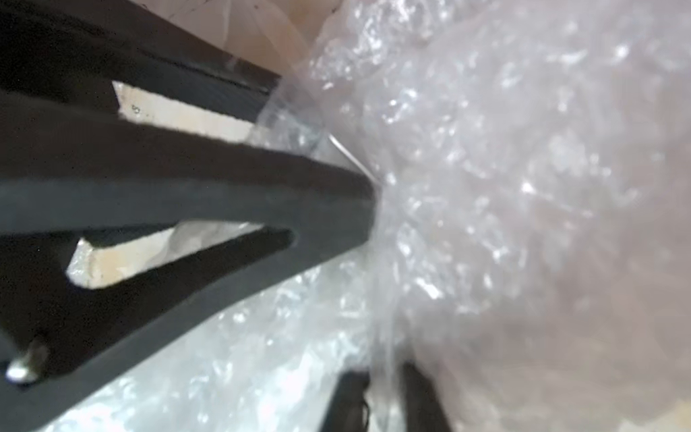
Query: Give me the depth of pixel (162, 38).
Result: Around 0.097 m
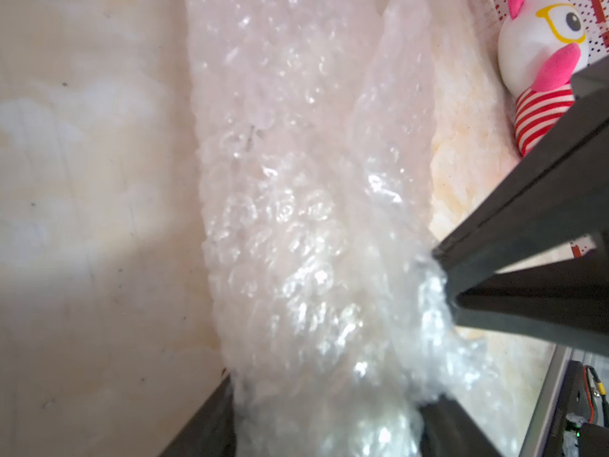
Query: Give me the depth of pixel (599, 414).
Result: Around 0.281 m
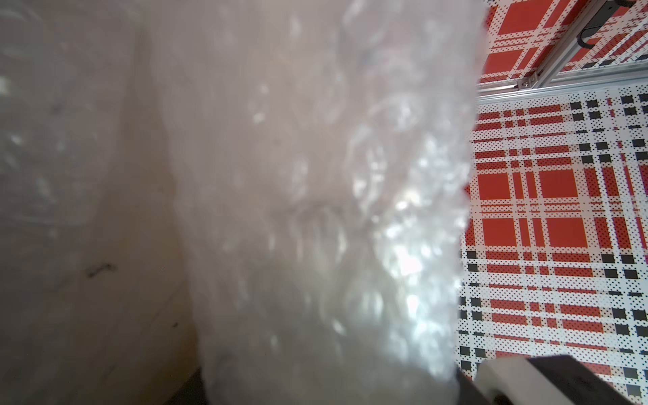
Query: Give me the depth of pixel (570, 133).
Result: Around 0.565 m
